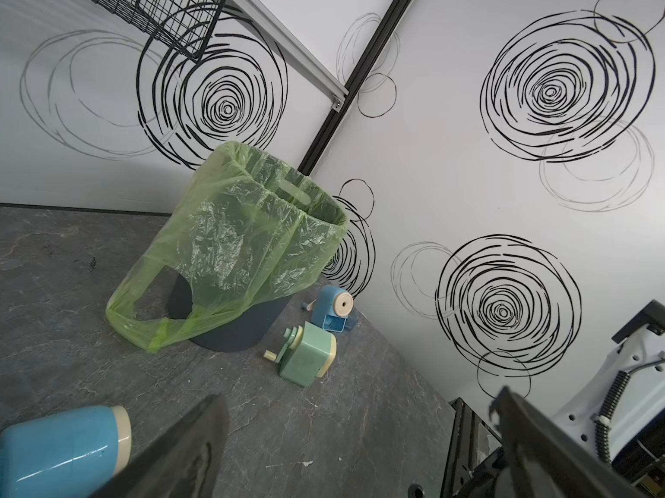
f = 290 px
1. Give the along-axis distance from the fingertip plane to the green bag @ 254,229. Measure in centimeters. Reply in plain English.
Along the gripper's pointing direction, the green bag @ 254,229 lies ahead of the fingertips by 23.6 centimeters.
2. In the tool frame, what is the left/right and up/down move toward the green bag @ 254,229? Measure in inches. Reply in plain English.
In the gripper frame, pointing the fingers straight at the green bag @ 254,229 calls for a shift of 4.7 inches to the left and 1.9 inches down.
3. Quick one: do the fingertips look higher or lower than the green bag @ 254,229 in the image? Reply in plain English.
The fingertips are lower in the image.
